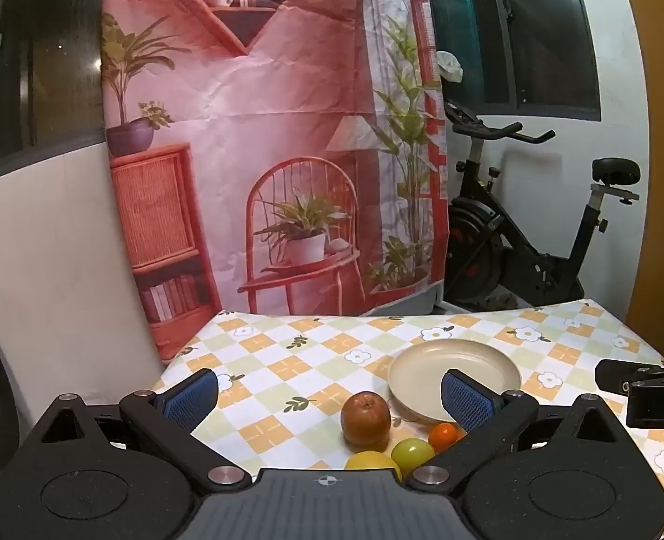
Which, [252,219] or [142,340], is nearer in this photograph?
[252,219]

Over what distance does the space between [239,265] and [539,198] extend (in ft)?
4.477

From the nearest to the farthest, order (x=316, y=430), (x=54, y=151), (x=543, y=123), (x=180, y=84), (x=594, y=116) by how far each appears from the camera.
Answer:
(x=316, y=430)
(x=180, y=84)
(x=54, y=151)
(x=594, y=116)
(x=543, y=123)

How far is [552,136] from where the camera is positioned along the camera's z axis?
3.966ft

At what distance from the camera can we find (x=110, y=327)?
40.64 inches

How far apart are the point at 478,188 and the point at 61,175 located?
1610mm

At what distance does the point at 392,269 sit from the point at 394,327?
0.722 m

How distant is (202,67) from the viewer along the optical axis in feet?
2.518

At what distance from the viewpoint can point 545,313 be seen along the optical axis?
0.635 meters

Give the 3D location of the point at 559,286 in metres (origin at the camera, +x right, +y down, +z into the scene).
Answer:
(0.913, 0.053, 1.183)

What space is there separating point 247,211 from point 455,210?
38.63 inches

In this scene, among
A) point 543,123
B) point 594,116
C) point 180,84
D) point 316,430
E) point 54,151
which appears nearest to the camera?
point 316,430

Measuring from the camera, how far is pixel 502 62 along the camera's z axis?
4.760 ft

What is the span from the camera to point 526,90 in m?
1.391

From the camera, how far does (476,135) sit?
116.9cm

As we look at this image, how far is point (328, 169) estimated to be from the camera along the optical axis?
107.9 centimetres

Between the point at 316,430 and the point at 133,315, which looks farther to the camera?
the point at 133,315

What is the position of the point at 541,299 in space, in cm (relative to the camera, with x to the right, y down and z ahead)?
(88.4, 11.1, 127.0)

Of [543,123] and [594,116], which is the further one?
[543,123]

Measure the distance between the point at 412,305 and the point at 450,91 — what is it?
4.129ft

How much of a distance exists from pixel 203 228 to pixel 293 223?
28.3 centimetres

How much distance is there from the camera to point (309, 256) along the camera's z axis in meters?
1.115

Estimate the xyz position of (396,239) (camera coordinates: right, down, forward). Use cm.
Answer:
(25.1, -11.9, 133.2)
